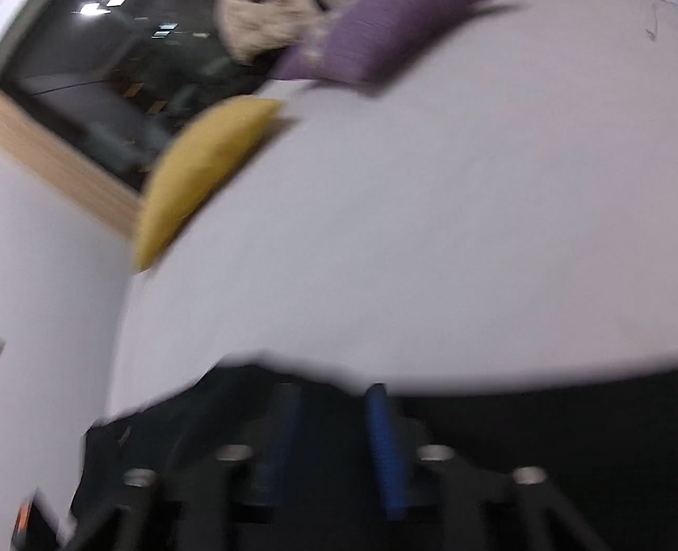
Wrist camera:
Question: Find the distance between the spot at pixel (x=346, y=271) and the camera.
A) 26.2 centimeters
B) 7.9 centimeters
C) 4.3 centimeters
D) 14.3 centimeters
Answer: A

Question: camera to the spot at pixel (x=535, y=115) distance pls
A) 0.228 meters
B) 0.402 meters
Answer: A

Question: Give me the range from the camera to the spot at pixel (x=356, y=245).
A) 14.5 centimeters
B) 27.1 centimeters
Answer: B

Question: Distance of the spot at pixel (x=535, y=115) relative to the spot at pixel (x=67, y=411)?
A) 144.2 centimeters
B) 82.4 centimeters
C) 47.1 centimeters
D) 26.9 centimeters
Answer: A

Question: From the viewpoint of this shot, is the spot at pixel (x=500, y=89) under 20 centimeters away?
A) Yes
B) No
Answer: B

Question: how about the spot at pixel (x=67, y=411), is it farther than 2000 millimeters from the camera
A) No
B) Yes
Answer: A

